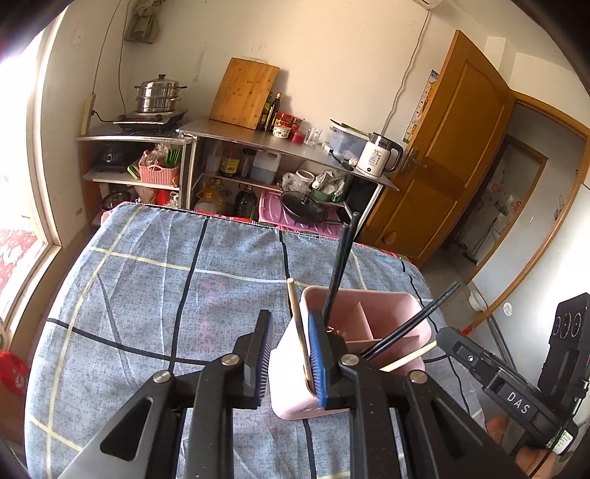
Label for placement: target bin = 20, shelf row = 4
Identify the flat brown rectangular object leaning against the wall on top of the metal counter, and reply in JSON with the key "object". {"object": "wooden cutting board"}
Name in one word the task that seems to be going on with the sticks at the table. Sorting
How far does the spot at 386,308 lie from the point of view of this shot? approximately 0.245 m
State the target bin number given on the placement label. The target bin number is 20.
Judging by depth only, is the spot at 396,158 nearer to the viewer than the spot at 250,203? (yes/no) yes
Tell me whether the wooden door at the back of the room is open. Yes, it's open.
